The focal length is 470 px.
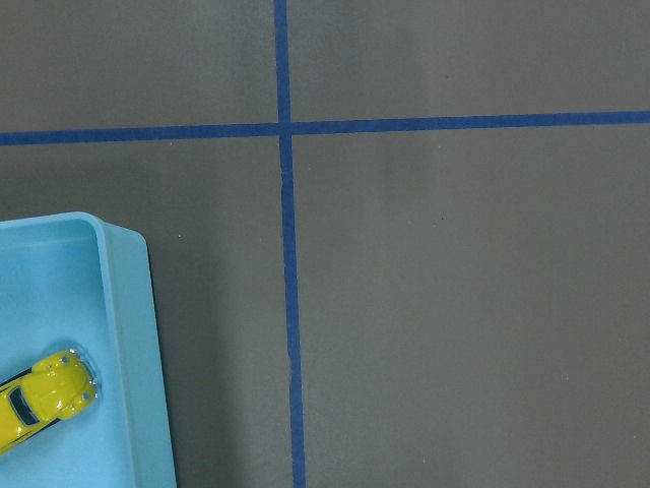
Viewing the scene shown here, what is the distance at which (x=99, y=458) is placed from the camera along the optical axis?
368 mm

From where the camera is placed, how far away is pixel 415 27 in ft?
1.27

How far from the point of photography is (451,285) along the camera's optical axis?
1.283ft

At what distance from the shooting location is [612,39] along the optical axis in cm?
39.6

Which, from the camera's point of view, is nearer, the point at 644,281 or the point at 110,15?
the point at 110,15

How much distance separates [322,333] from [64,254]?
21.2cm

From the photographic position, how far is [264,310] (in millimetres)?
381

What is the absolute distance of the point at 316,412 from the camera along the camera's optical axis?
38.4cm

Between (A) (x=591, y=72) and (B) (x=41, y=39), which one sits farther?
(A) (x=591, y=72)

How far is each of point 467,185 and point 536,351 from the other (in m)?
0.15

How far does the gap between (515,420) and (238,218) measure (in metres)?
0.29

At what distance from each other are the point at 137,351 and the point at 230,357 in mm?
84

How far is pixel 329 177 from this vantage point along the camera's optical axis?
1.258ft

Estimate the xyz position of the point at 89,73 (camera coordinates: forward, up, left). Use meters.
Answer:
(0.371, 0.134, 0.185)

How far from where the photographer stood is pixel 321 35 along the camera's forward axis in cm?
38.1

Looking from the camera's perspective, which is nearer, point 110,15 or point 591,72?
point 110,15

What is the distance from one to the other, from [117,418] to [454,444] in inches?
10.78

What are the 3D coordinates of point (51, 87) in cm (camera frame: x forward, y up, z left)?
(37.0, 12.3, 21.4)

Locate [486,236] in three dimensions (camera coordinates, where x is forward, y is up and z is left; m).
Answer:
(0.392, 0.006, -0.136)

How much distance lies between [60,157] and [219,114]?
12.9cm

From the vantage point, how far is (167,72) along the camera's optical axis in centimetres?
37.4
